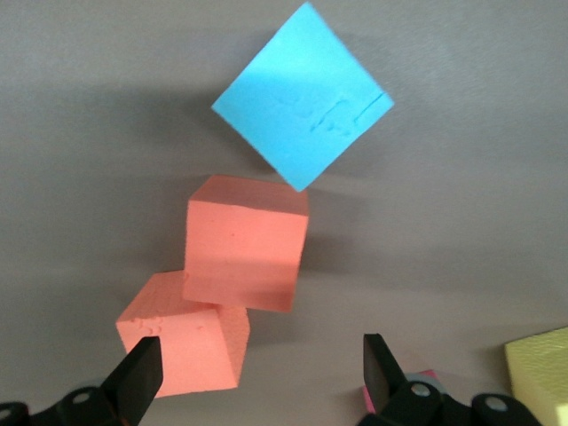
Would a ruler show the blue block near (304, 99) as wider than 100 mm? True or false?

false

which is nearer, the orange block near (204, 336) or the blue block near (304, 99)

The blue block is closest.

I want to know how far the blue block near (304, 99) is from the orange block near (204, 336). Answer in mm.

Somewhere around 141 mm.

